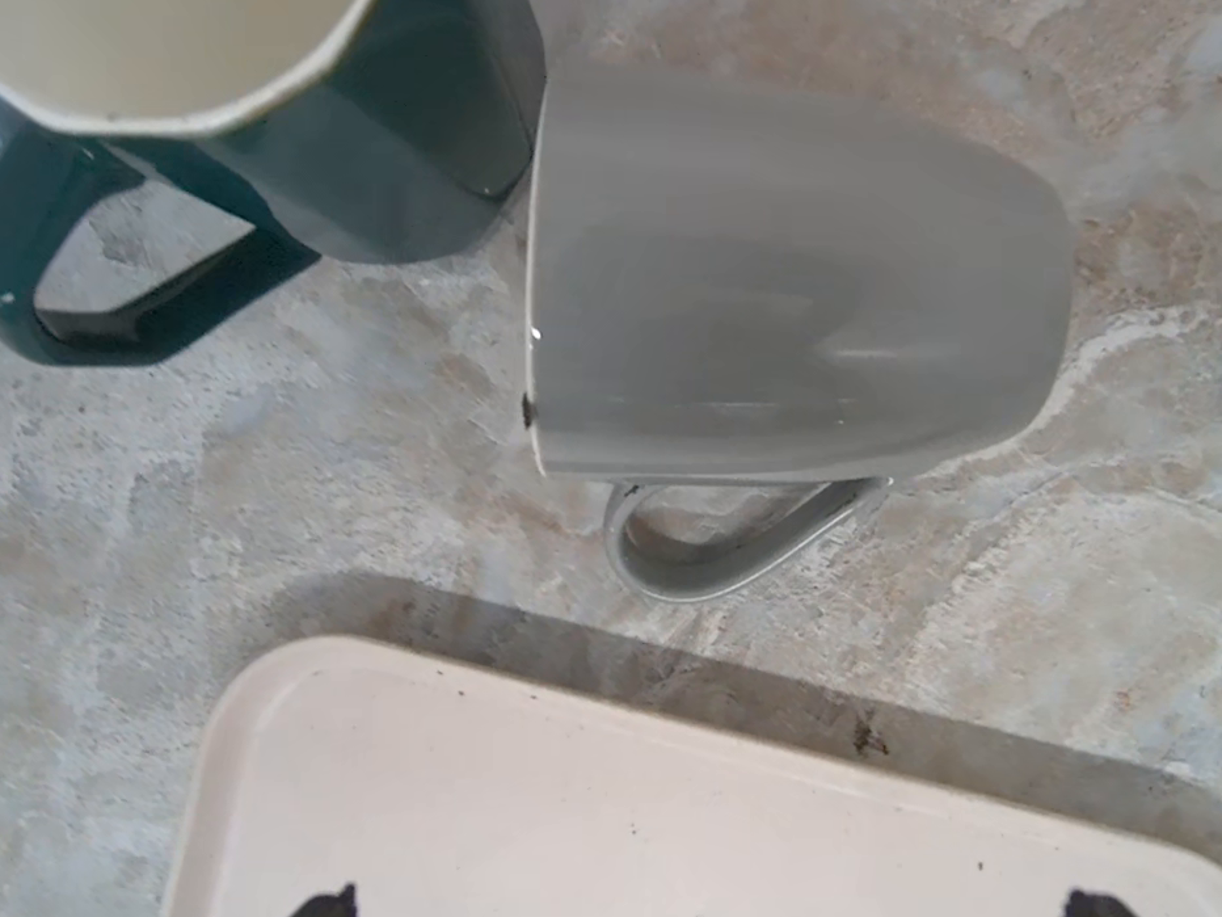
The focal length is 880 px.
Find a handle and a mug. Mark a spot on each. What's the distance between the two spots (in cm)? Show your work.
Handle: pixel (685, 571), depth: about 22.7 cm
Mug: pixel (797, 303), depth: about 16.6 cm
Difference in the image plane: about 6.0 cm
Depth difference = 22.7 - 16.6 = 6.1 cm
Distance = sqrt(difference in the image plane^2 + depth difference^2) = sqrt(6.0^2 + 6.1^2) = 8.6 cm
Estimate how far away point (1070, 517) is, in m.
0.225
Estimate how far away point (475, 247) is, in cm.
23.9
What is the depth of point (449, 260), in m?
0.239
